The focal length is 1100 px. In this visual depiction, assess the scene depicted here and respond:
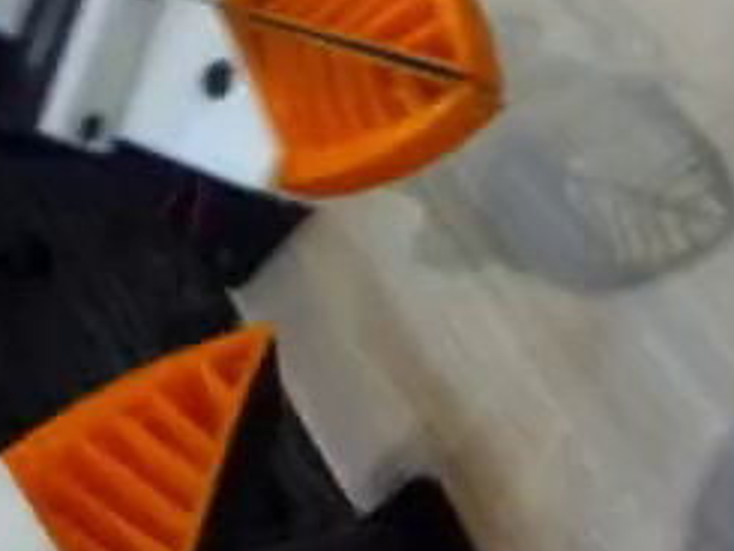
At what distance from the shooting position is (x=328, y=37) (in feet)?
0.894

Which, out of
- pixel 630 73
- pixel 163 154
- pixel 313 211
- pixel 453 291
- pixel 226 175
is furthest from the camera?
pixel 313 211

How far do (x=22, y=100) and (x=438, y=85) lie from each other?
4.37 inches

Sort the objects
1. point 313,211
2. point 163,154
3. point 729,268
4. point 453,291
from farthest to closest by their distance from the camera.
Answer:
point 313,211 > point 453,291 > point 729,268 > point 163,154

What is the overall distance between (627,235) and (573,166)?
0.037 metres

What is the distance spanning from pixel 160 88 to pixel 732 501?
0.236 metres

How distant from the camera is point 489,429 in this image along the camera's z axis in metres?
0.435

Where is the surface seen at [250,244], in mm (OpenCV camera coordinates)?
(-51, -14, 505)

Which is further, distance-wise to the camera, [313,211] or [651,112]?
[313,211]

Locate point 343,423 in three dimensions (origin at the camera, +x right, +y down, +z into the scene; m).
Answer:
(-0.010, 0.065, 0.479)

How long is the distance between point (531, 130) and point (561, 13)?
0.157 feet

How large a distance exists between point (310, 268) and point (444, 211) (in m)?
0.074

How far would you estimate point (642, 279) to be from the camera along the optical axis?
40.3 cm

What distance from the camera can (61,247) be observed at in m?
1.864

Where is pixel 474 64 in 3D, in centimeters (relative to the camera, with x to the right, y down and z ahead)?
(2.5, -4.9, 25.3)

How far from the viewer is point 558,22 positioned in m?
0.437

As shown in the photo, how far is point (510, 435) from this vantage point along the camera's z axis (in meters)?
0.429

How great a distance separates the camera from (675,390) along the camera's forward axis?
39.1 centimetres

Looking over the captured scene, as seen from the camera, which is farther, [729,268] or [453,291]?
[453,291]

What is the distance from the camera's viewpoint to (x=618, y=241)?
41.1cm

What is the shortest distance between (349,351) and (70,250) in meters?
1.453

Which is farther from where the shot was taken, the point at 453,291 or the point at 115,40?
the point at 453,291

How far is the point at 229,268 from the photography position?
0.511 meters
